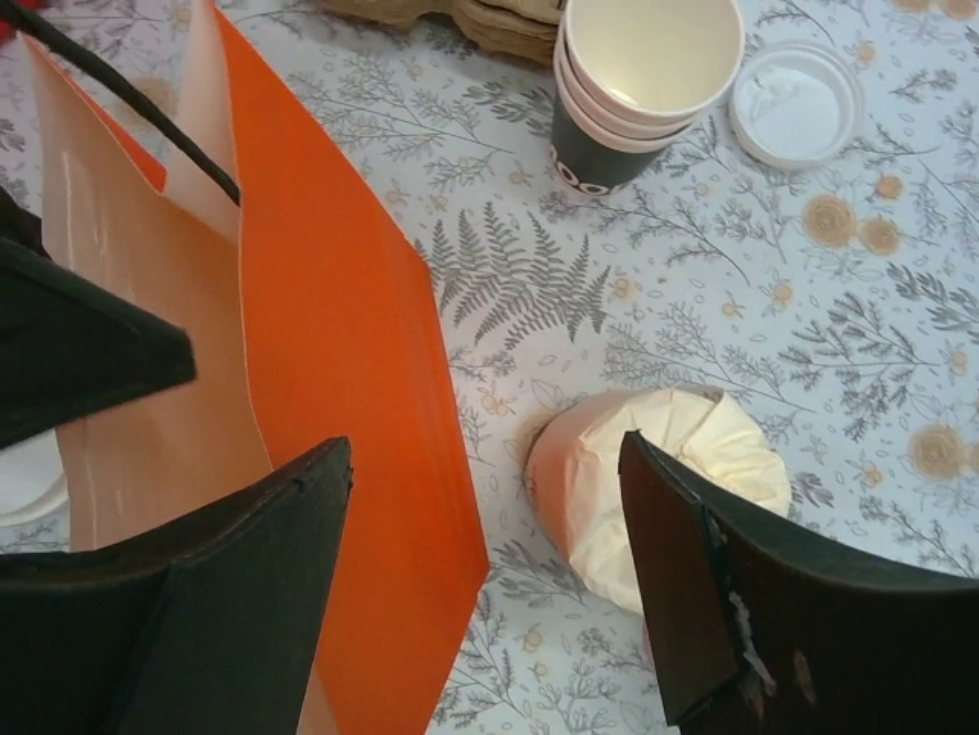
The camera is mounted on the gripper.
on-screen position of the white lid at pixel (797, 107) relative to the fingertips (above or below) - Above
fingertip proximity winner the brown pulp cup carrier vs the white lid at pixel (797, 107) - The brown pulp cup carrier
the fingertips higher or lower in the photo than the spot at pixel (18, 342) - Lower
